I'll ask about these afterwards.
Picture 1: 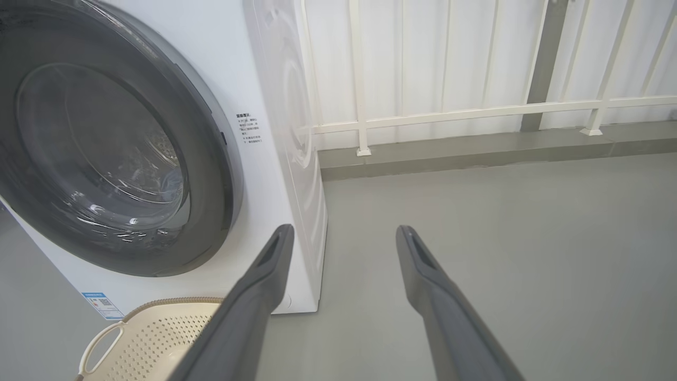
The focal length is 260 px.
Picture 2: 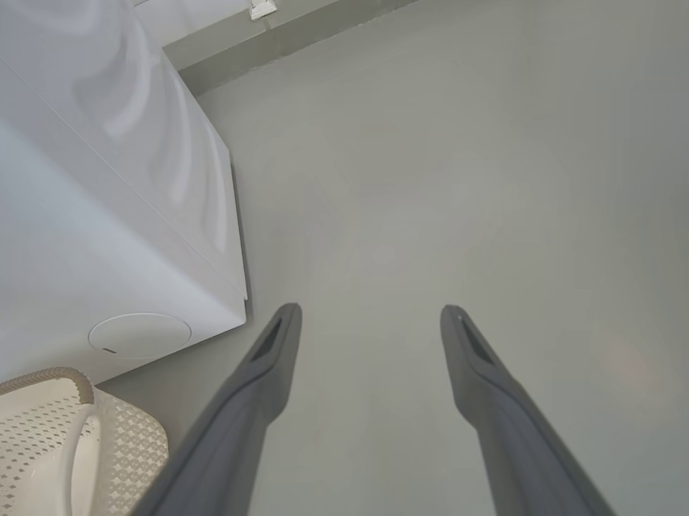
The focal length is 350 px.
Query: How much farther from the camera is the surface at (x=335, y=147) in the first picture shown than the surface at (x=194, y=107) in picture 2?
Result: 0.71 metres.
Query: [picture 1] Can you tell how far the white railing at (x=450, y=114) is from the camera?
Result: 1.14 metres.
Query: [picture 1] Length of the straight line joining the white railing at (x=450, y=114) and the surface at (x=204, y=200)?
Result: 1.08 metres.
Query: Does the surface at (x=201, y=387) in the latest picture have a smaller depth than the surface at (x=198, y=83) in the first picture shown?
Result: No.
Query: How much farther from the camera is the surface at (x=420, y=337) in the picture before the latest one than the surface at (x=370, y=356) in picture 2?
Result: 0.13 metres.
